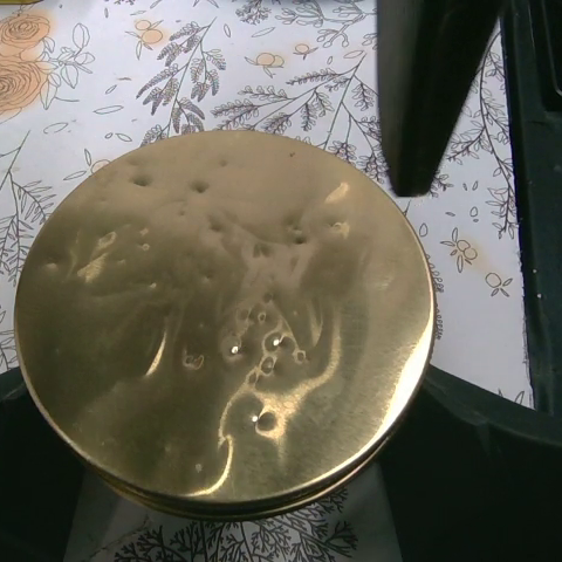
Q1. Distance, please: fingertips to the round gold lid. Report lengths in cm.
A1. 6.6 centimetres

